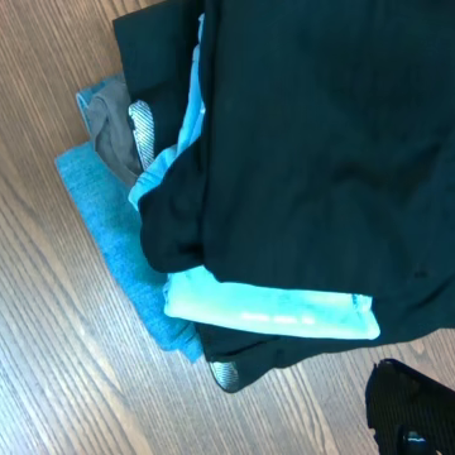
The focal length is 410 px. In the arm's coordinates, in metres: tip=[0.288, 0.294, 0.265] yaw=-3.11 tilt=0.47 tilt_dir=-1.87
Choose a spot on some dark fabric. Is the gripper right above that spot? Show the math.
Dark fabric: at (157, 30)
Where the gripper would land: (128, 267)
Gap right in the picture: about 0.018 m
Gap up in the picture: about 0.167 m
Picture right, in the arm's axes = (cos(yaw), sin(yaw)) = (cos(-3.11), sin(-3.11)) = (-1.000, -0.032)
Picture up, in the arm's axes = (-sin(yaw), cos(yaw)) = (0.032, -1.000)
Move = gap right * picture right + gap up * picture up = 0.018 * (-1.000, -0.032) + 0.167 * (0.032, -1.000) = (-0.013, -0.168) m
Goal = tip + move = (0.288, 0.294) + (-0.013, -0.168) = (0.275, 0.126) m
Length of the move = sqrt((-0.013)^2 + (-0.168)^2) = 0.169 m
Lined up (within 0.02 m)? 0.169 >= 0.02, so no
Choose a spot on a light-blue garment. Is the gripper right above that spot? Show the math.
Light-blue garment: at (235, 305)
Where the gripper would land: (128, 267)
Gap right in the picture: about 0.069 m
Gap up in the picture: about -0.021 m
Picture right, in the arm's axes = (cos(yaw), sin(yaw)) = (cos(-3.11), sin(-3.11)) = (-1.000, -0.032)
Picture up, in the arm's axes = (-sin(yaw), cos(yaw)) = (0.032, -1.000)
Move = gap right * picture right + gap up * picture up = 0.069 * (-1.000, -0.032) + (-0.021) * (0.032, -1.000) = (-0.070, 0.019) m
Goal = tip + move = (0.288, 0.294) + (-0.070, 0.019) = (0.218, 0.313) m
Length of the move = sqrt((-0.070)^2 + 0.019^2) = 0.073 m
Lined up (within 0.02 m)? 0.073 >= 0.02, so no
